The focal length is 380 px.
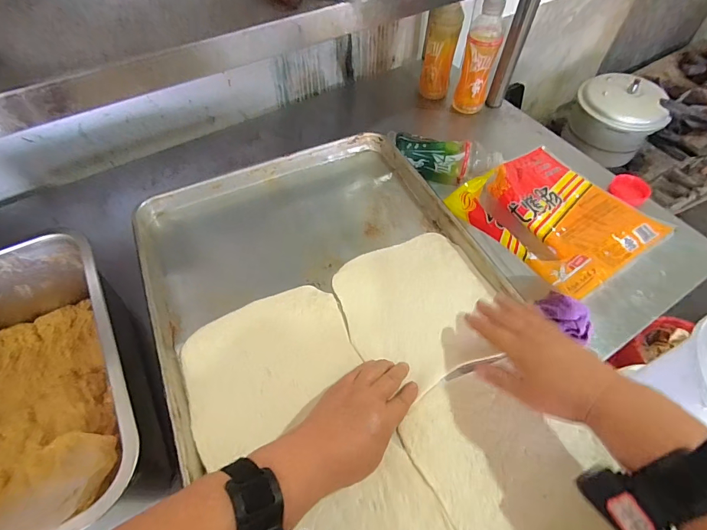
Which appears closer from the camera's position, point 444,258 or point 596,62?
point 444,258

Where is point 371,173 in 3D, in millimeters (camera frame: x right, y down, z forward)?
(30, -149, 618)

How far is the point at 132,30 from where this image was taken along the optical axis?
47.4 cm

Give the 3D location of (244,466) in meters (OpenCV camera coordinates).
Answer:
(-0.086, 0.159, 0.299)

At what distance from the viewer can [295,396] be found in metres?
0.413

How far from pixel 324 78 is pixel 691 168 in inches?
60.63

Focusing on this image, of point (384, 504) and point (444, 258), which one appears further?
point (444, 258)

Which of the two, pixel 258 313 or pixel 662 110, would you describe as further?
pixel 662 110

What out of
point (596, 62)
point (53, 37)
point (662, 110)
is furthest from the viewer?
point (596, 62)

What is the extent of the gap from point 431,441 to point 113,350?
0.338 meters

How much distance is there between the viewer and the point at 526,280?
608 mm

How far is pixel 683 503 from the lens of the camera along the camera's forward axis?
26.3 centimetres

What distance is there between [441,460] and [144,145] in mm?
810

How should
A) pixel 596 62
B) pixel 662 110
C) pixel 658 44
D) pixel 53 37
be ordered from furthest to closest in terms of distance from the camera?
1. pixel 658 44
2. pixel 596 62
3. pixel 662 110
4. pixel 53 37

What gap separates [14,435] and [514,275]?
2.273 feet

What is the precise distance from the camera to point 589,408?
31.1 cm

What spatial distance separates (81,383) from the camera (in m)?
0.463

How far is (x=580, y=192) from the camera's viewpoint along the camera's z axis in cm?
68.4

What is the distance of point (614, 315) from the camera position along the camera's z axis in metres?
0.589

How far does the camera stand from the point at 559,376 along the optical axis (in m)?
0.333

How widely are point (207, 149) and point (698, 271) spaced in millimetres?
938

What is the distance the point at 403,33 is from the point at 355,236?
0.690 m

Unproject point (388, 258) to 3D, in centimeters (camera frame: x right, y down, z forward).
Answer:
(4.8, -0.9, 51.7)
